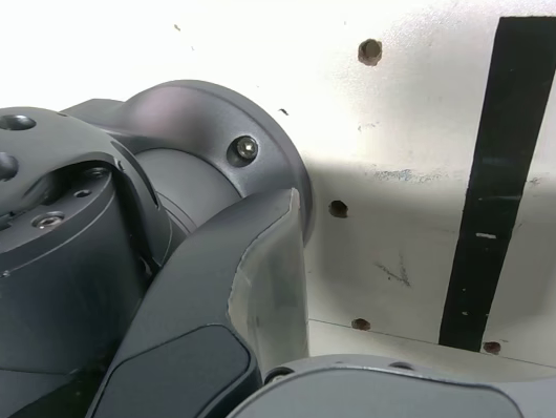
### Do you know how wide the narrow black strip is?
approx. 0.020 m

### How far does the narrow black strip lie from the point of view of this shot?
approx. 0.130 m

